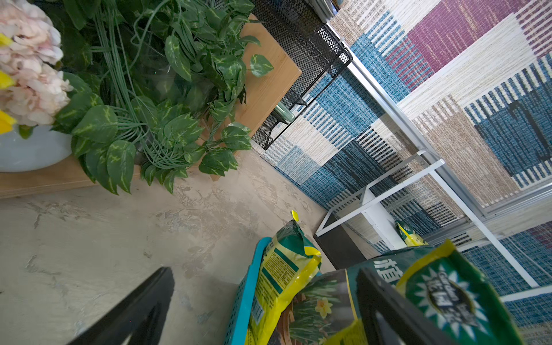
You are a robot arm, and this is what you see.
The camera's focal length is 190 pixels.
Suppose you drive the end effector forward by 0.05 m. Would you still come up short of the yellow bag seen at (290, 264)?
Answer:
yes
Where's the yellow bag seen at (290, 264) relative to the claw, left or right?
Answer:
right
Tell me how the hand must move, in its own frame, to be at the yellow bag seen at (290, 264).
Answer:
right 0.030 m, down 0.134 m, forward 0.112 m
